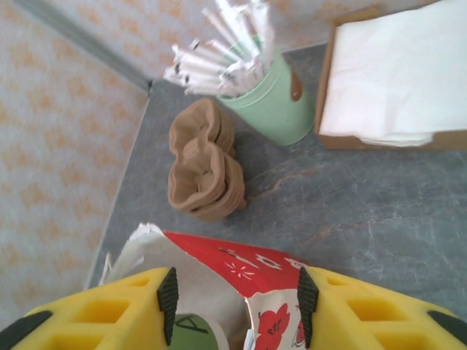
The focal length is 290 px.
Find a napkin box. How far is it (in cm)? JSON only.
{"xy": [394, 73], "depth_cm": 38.6}
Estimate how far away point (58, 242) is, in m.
0.702
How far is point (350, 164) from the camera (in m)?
0.424
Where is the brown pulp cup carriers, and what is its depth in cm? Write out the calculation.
Location: (204, 171)
Edges: (202, 98), (207, 221)
Apparent size = sqrt((207 - 202)**2 + (221 - 98)**2) = 123 px
Actual size ~ 22.0 cm
Depth = focal length * actual size / apparent size = 290 * 22.0 / 123 = 51.9 cm
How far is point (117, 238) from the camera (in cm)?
67.8
